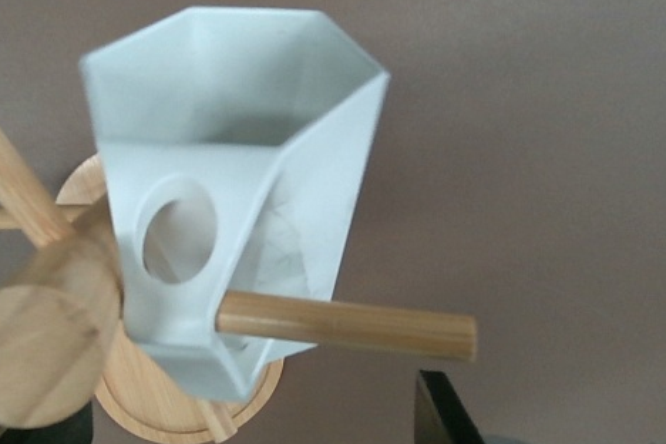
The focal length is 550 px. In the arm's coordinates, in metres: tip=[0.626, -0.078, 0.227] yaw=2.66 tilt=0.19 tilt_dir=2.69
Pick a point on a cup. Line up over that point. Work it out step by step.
Cup: at (239, 118)
Where the gripper would land: (210, 257)
Gap right in the image ≈ 0.002 m
Gap up in the image ≈ 0.085 m
Image right, in the arm's axes = (cos(yaw), sin(yaw)) = (cos(2.66), sin(2.66)) = (-0.886, 0.463)
Image up, in the arm's axes = (-sin(yaw), cos(yaw)) = (-0.463, -0.886)
Move = gap right × image right + gap up × image up = 0.002 × (-0.886, 0.463) + 0.085 × (-0.463, -0.886) = (-0.041, -0.074) m
Goal = tip + move = (0.626, -0.078) + (-0.041, -0.074) = (0.585, -0.152) m
Length of the move = √((-0.041)² + (-0.074)²) = 0.085 m
Lined up already (within 0.02 m)? 0.085 ≥ 0.02, so no
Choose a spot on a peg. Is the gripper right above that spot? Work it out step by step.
Peg: at (343, 323)
Where the gripper would land: (210, 257)
Gap right in the image ≈ 0.015 m
Gap up in the image ≈ 0.039 m (as if seen from straight overhead; perspective puts the point's pixel below the landing spot)
Image right, in the arm's axes = (cos(yaw), sin(yaw)) = (cos(2.66), sin(2.66)) = (-0.886, 0.463)
Image up, in the arm's axes = (-sin(yaw), cos(yaw)) = (-0.463, -0.886)
Move = gap right × image right + gap up × image up = 0.015 × (-0.886, 0.463) + 0.039 × (-0.463, -0.886) = (-0.031, -0.028) m
Goal = tip + move = (0.626, -0.078) + (-0.031, -0.028) = (0.595, -0.106) m
Length of the move = √((-0.031)² + (-0.028)²) = 0.042 m
Lined up (within 0.02 m)? 0.042 ≥ 0.02, so no
